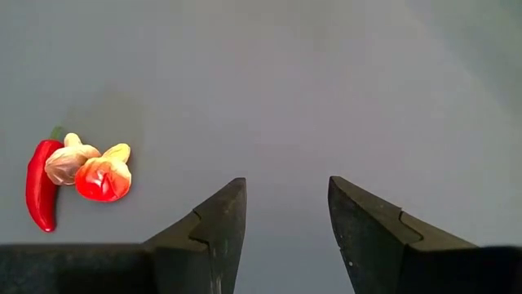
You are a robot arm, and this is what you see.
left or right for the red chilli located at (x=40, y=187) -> It's left for the red chilli located at (x=40, y=187).
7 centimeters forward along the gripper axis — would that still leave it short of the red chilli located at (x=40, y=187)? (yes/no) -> No
